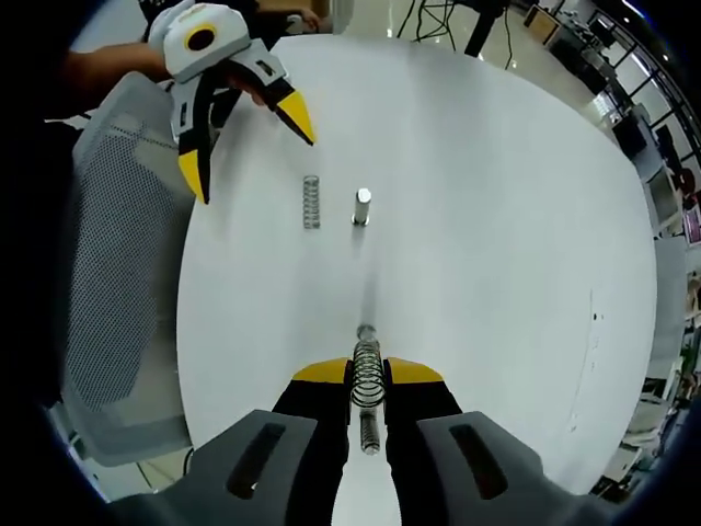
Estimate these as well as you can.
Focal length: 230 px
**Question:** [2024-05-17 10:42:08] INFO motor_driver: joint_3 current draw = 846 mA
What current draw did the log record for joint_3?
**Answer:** 846 mA

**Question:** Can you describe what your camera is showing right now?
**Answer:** My gripper with yellow-tipped fingers is holding a metal spring over a white table, while another yellow-tipped gripper reaches in from the upper left near a second spring and a small metal post.

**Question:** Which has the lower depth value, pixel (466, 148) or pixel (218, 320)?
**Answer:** Pixel (218, 320)

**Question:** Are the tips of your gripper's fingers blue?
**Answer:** No, they're yellow.

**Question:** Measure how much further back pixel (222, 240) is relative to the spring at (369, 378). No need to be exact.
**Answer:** Around 103 millimeters

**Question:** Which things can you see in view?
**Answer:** I can see metal springs, a small metal post, two yellow-tipped grippers, a white table and a grey perforated basket.

